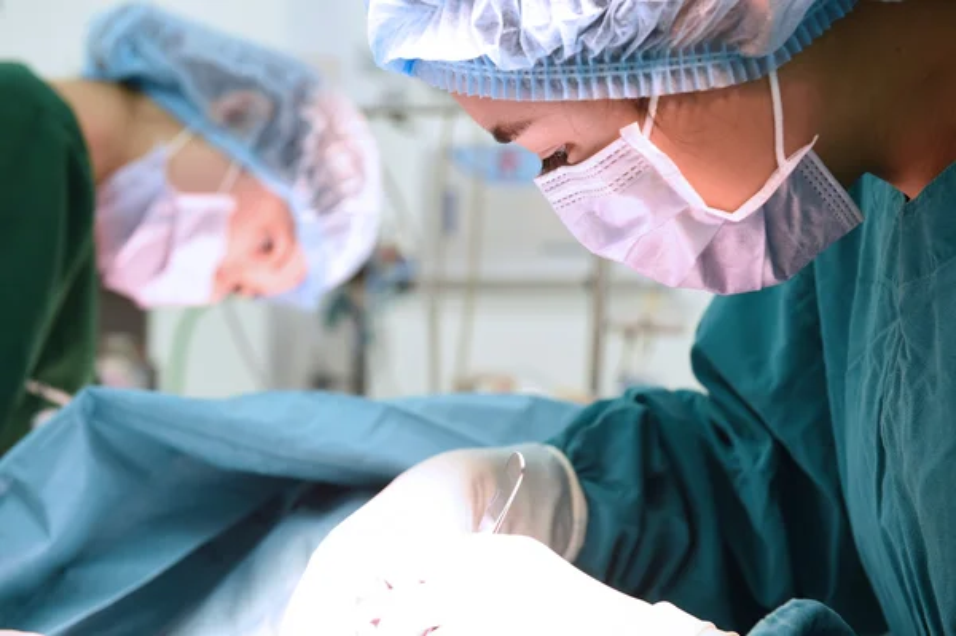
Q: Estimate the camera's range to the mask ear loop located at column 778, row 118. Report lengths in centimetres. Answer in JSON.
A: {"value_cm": 67.5}
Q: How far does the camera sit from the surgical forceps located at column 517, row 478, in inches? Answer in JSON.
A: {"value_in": 30.5}
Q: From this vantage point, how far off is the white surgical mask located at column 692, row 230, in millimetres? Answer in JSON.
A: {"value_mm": 710}
